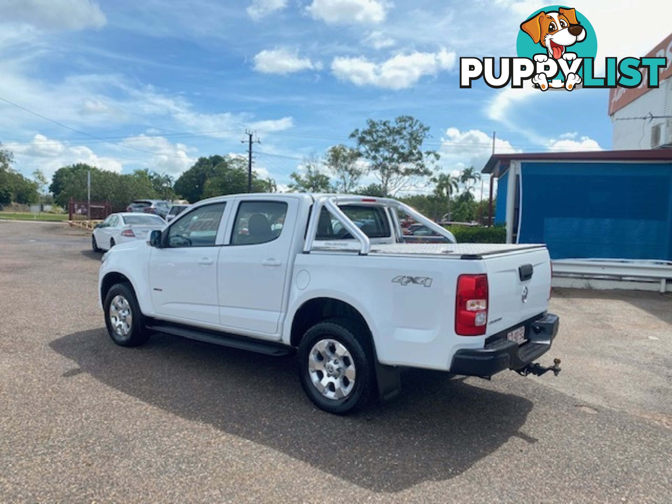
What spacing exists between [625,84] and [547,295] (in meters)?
17.6

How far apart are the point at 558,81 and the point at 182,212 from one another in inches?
558

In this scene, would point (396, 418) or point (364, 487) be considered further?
point (396, 418)

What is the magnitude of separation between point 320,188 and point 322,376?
35595mm

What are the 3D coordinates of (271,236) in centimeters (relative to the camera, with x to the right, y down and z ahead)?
(-59, -14, 481)

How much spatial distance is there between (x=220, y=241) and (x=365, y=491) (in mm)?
2873

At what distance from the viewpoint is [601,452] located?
3762mm

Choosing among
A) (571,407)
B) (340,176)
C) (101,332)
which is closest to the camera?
(571,407)

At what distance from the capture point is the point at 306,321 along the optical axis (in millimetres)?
4645

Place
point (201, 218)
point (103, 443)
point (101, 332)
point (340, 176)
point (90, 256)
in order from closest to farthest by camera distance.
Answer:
1. point (103, 443)
2. point (201, 218)
3. point (101, 332)
4. point (90, 256)
5. point (340, 176)

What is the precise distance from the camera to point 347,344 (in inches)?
163

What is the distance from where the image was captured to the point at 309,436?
3.91 metres

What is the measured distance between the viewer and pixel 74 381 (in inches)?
194

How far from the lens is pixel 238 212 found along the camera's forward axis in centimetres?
521

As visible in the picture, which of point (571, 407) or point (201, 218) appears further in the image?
point (201, 218)

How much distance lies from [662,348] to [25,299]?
387 inches

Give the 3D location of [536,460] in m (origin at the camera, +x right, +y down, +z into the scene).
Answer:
(1.39, 1.44, 3.63)

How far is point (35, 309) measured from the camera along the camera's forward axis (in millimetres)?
8195

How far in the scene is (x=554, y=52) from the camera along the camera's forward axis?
1593 cm

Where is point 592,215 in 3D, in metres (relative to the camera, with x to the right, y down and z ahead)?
(5.83, -0.84, 11.91)

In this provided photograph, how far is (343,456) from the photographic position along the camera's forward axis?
3613 millimetres

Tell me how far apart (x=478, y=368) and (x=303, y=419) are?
1.48 metres

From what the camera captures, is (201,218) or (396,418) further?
(201,218)
